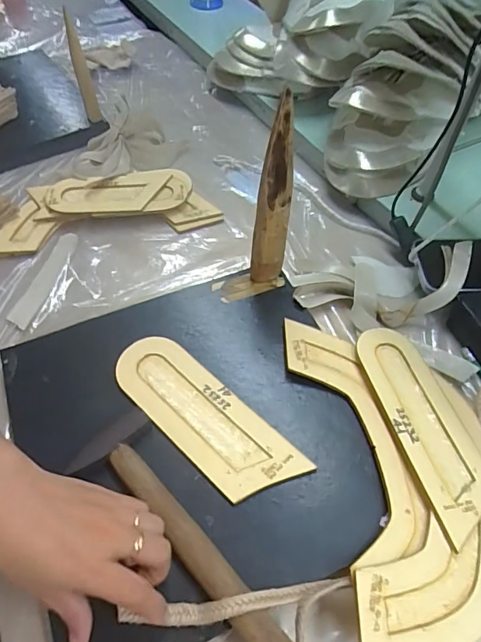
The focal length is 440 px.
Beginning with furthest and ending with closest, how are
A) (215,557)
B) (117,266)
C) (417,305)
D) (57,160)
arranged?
(57,160), (117,266), (417,305), (215,557)

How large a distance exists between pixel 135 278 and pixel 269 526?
313mm

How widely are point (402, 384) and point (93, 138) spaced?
541 mm

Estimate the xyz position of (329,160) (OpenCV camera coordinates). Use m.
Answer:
(0.124, -0.223, 0.609)

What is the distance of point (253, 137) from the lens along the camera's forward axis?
695mm

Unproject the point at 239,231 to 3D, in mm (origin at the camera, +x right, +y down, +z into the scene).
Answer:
(-2, -116, 573)

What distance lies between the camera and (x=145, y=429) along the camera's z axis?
38.3 centimetres

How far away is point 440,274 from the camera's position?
499 millimetres

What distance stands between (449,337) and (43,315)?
0.450 m

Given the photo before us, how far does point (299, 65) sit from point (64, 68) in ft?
1.480

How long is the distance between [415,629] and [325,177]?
0.536 meters

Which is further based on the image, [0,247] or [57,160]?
[57,160]

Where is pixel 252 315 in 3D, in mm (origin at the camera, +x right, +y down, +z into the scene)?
(13, -5, 463)

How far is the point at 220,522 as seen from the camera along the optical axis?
34.9 cm

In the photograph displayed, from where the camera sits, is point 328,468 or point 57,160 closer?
point 328,468

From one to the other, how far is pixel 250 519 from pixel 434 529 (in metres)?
0.142

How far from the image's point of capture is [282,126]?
35.5 cm

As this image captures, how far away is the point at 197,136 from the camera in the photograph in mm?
688

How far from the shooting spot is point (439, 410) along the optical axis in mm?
410

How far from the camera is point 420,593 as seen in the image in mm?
306

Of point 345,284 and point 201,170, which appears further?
point 201,170

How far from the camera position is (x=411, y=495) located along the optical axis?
1.162 feet

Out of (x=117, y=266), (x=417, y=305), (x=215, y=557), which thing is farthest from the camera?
(x=117, y=266)
